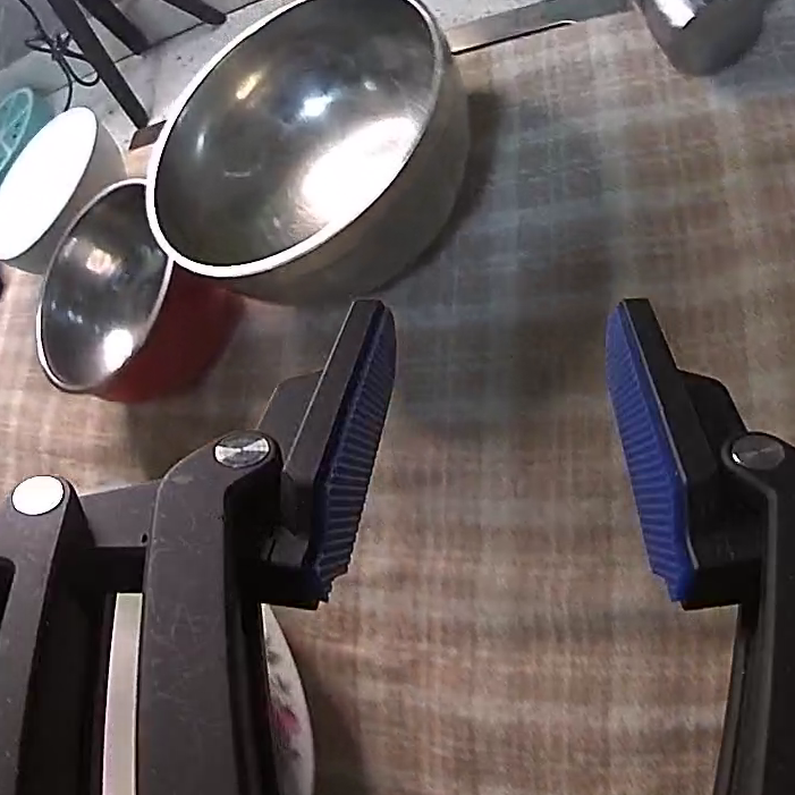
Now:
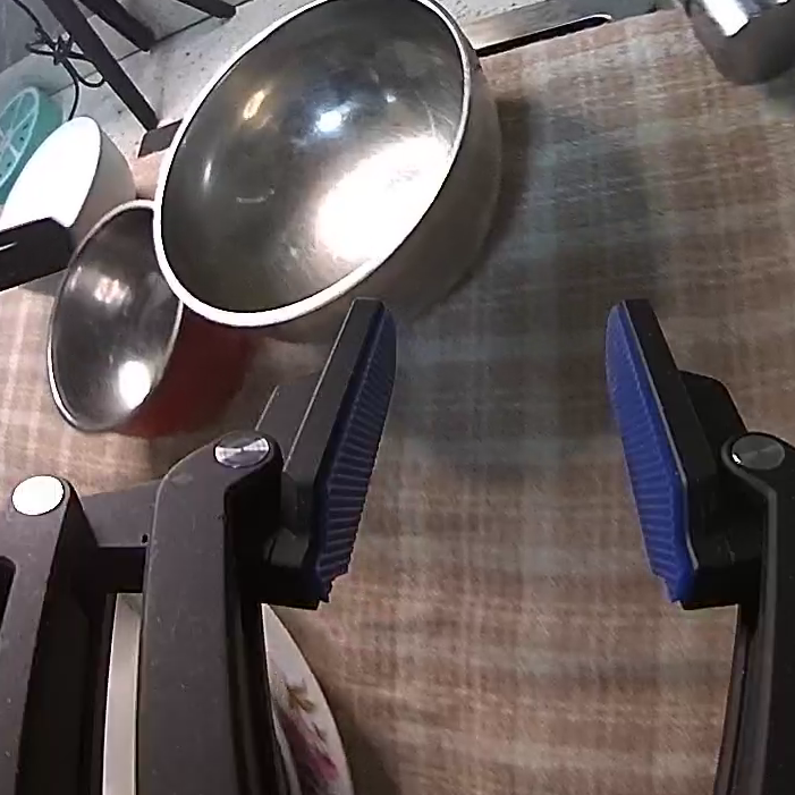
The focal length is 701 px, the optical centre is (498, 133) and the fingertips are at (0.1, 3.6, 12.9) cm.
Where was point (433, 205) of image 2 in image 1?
[402, 172]
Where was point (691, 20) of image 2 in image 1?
[645, 19]
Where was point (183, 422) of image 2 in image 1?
[166, 387]
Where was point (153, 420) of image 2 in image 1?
[136, 384]
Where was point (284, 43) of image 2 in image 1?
[274, 34]
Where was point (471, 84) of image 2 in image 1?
[442, 67]
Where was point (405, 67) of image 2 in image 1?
[384, 60]
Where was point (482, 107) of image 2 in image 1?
[453, 94]
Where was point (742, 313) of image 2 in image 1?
[689, 279]
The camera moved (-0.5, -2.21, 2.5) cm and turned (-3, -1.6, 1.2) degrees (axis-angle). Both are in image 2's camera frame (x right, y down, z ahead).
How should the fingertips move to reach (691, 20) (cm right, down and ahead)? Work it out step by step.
Match in image 1: (645, 19)
Lens distortion: small
Corrected for the turn = (645, 19) rotated by (3, 1.6, -1.2) degrees = (664, -23)
Disparity in y = -23 - 20 = -43 px
Pixels from centre = -23 - 133 = -156 px
Depth = (focal length · move down - pixels from centre · move ahead) / disparity = (701 · (-2.21) - (-156) · 2.5) / (-43) = (-1549.21 - (-390)) / (-43) = -1159.21 / (-43) = 27.0 cm
Right of the camera ≈ 7.7 cm
Down from the camera ≈ -4.5 cm
From the fingertips = (right, down, depth) - fingertips = (7.7, -4.5, 27.0) - (0.1, 3.6, 12.9) = (7.6, -8.1, 14.1) cm
Between the fingers? no
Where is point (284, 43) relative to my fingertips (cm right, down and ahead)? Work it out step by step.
Match in image 1: (274, 34)
Lens distortion: small
Corrected for the turn = (274, 34) rotated by (3, 1.6, -1.2) degrees = (291, 2)
Disparity in y = 2 - 43 = -41 px
Pixels from centre = 2 - 133 = -131 px
Depth = (focal length · move down - pixels from centre · move ahead) / disparity = (701 · (-2.21) - (-131) · 2.5) / (-41) = (-1549.21 - (-327.5)) / (-41) = -1221.71 / (-41) = 29.8 cm
Right of the camera ≈ -9.5 cm
Down from the camera ≈ -4.0 cm
From the fingertips = (right, down, depth) - fingertips = (-9.5, -4.0, 29.8) - (0.1, 3.6, 12.9) = (-9.6, -7.6, 16.9) cm
Between the fingers? no
